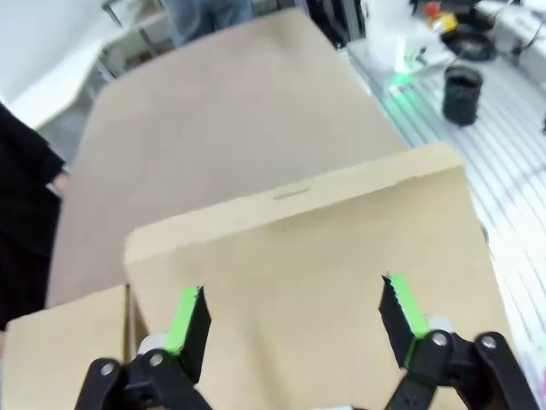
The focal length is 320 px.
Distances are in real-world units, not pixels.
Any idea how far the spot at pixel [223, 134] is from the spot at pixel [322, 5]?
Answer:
2197 millimeters
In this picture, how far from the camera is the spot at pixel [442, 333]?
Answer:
88 millimeters
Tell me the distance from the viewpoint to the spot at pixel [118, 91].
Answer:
744 millimeters
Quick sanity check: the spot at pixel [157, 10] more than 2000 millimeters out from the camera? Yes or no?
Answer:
no
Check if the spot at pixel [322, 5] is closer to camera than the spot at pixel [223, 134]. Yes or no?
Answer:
no
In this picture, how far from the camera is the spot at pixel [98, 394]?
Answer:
75 millimeters
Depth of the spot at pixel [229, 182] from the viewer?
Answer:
444 millimeters
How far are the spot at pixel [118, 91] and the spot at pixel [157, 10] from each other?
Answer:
1091 millimeters
